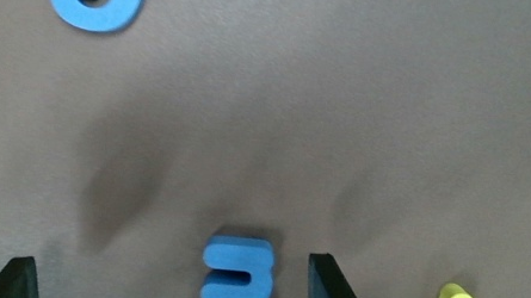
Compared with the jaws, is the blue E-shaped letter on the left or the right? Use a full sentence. To grasp the blue E-shaped letter, the jaws have to slide right.
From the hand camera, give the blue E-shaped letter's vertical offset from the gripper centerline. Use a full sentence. In the end effector's frame, the blue E-shaped letter's up/down displacement from the approach line is 0.6 cm down.
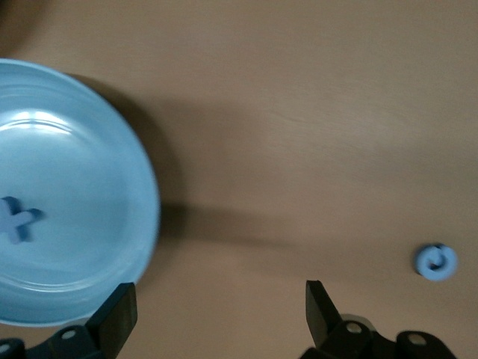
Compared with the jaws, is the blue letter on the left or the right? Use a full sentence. To grasp the blue letter, the jaws have to slide right.
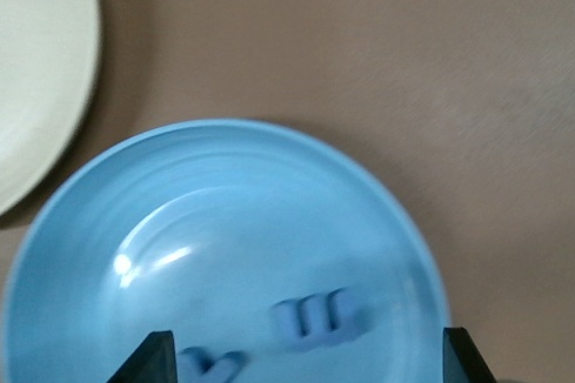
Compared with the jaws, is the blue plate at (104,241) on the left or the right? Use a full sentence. To grasp the blue plate, the jaws have to slide left.
